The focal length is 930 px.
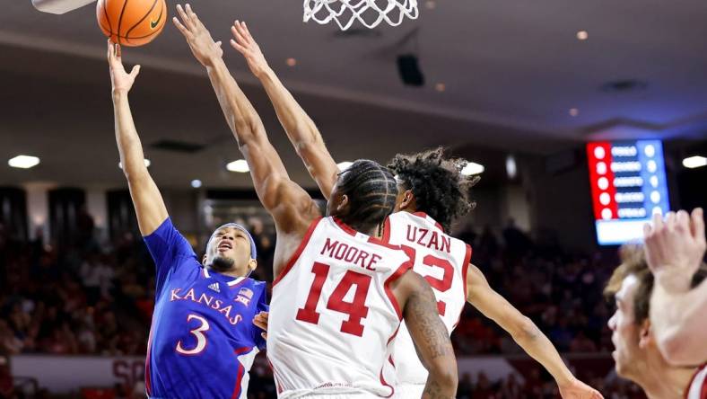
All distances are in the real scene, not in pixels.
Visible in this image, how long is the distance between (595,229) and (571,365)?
2.97m

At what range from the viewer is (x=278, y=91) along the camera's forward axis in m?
3.99

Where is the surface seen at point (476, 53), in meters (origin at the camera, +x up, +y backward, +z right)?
(1.95, -12.38, 1.65)

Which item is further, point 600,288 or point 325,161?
point 600,288

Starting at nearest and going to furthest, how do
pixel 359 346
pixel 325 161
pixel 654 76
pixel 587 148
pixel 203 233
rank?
1. pixel 359 346
2. pixel 325 161
3. pixel 654 76
4. pixel 587 148
5. pixel 203 233

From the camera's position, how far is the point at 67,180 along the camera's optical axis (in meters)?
19.9

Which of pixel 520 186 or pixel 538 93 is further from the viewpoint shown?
pixel 520 186

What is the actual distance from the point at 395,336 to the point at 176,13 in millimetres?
8091

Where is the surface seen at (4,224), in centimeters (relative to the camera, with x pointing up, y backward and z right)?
(-52, -1938, -730)

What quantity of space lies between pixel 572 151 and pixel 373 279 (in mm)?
15054

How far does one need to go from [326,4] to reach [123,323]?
9712 millimetres

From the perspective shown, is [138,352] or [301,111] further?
[138,352]

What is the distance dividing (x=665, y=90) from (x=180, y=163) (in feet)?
29.8

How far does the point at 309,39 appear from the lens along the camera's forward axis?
11719mm

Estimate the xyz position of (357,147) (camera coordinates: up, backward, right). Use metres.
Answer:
(0.95, -17.11, 0.07)

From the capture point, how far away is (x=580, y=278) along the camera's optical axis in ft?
56.5

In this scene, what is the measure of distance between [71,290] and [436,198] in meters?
10.8

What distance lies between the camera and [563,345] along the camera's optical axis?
51.1 ft

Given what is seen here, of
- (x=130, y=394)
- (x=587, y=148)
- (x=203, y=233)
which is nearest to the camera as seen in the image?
(x=130, y=394)

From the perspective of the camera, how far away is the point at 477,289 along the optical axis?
4016mm

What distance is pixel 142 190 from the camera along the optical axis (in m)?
4.62

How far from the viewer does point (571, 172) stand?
1825 centimetres

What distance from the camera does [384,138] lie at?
648 inches
